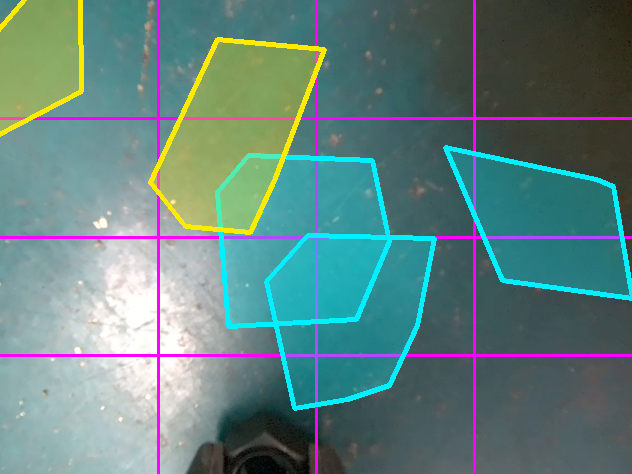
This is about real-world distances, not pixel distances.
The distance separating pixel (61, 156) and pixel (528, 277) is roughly 0.117 m.
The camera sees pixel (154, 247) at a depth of 0.089 m.
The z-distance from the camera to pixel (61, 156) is 0.085 m.
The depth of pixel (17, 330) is 0.087 m.
